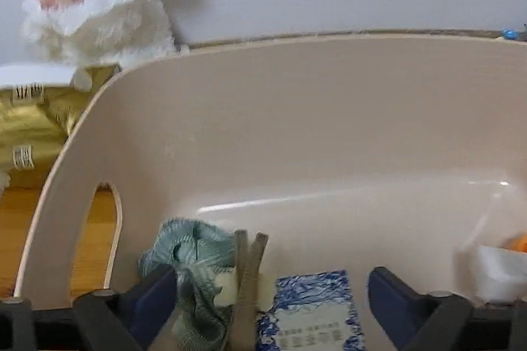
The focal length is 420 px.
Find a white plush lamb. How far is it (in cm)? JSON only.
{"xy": [89, 7], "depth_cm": 31.4}
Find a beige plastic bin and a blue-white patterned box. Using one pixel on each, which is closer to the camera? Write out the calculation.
Beige plastic bin: at (401, 153), depth ≈ 28.3 cm
Blue-white patterned box: at (308, 336), depth ≈ 16.6 cm
Compare the depths: 16.6 < 28.3
Answer: blue-white patterned box
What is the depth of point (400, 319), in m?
0.113
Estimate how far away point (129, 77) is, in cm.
21.4
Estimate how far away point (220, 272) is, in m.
0.191
